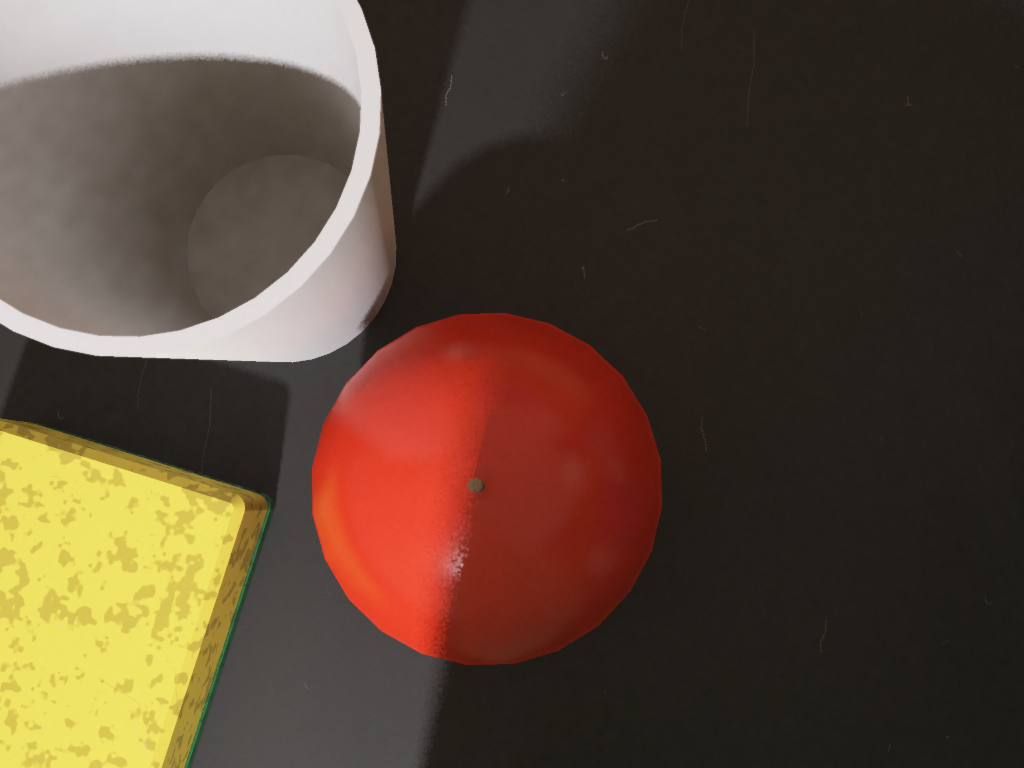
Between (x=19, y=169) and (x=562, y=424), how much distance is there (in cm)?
10.9

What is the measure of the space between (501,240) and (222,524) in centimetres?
9.6

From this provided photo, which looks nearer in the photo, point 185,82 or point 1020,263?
point 185,82

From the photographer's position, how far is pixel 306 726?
285 millimetres

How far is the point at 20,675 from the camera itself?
0.257m

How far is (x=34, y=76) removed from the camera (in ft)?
0.706

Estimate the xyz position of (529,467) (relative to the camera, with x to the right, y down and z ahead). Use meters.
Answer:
(0.003, 0.015, 0.222)

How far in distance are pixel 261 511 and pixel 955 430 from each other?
165 mm

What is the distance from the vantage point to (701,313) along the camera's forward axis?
0.956 feet

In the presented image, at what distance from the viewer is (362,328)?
289 mm

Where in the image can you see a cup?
(192, 177)

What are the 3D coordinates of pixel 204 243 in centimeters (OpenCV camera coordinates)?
(-7.5, -3.4, 29.2)

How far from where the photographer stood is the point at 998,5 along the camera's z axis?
29.6 centimetres

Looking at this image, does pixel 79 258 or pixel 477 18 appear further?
pixel 477 18

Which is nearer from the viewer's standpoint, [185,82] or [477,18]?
[185,82]

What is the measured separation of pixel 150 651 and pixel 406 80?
0.487 ft

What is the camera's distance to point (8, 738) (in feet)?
0.838

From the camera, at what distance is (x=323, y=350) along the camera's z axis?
278mm
